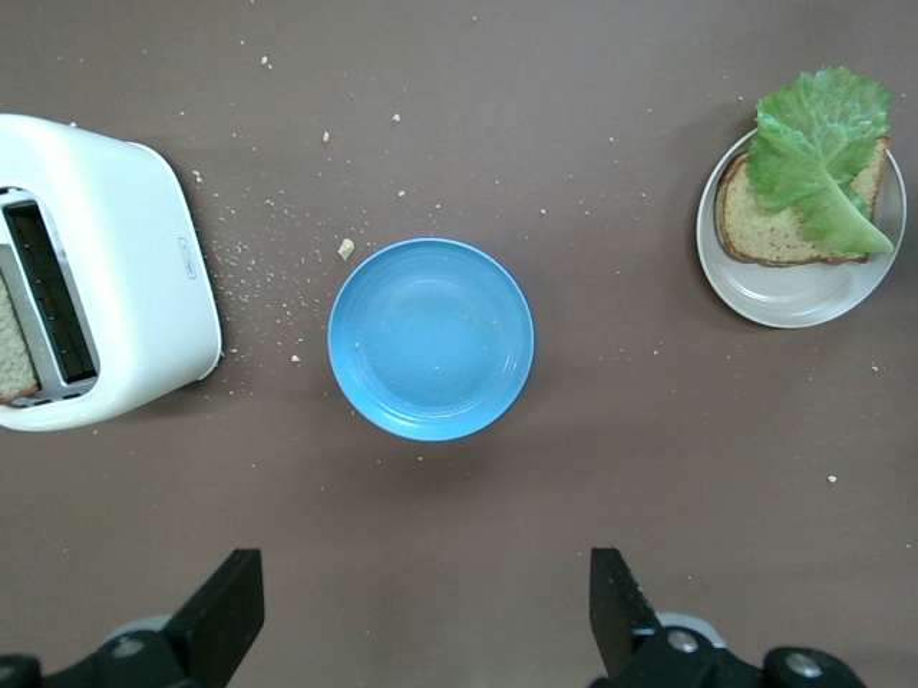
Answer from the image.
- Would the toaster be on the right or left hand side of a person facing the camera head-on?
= right
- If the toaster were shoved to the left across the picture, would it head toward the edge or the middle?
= the edge
